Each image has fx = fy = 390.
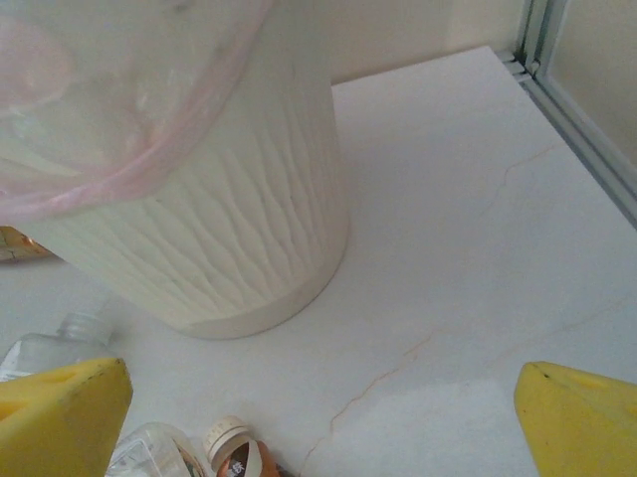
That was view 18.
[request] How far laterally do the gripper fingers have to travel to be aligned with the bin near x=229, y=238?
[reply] left: 0.054 metres
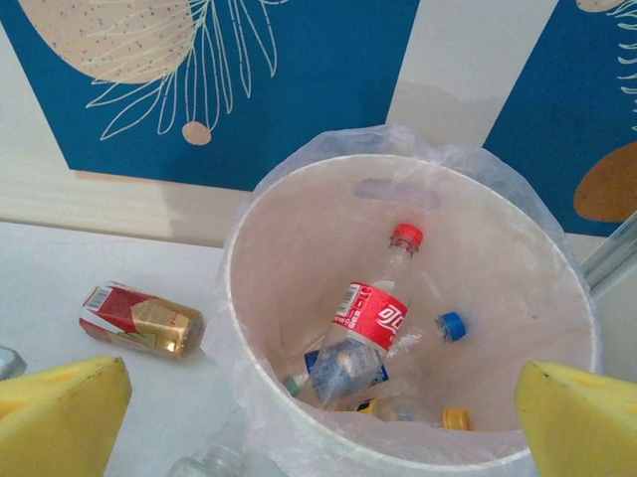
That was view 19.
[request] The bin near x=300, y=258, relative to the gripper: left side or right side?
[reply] left
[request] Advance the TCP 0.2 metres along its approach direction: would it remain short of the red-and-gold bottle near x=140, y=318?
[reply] yes
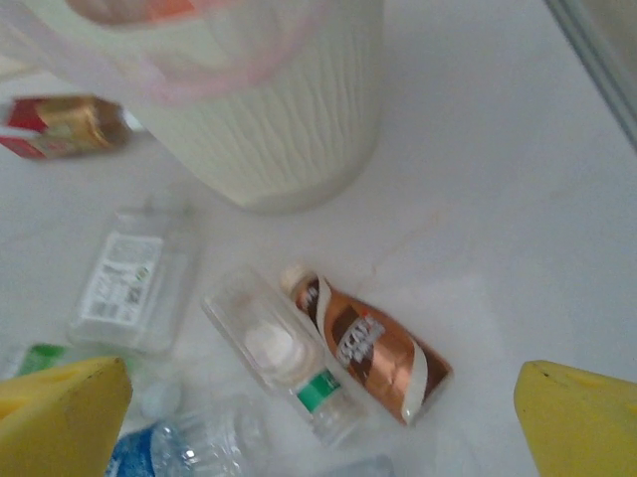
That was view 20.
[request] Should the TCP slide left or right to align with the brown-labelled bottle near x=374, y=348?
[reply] right
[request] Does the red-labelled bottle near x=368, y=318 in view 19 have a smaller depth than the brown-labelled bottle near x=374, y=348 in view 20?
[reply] no
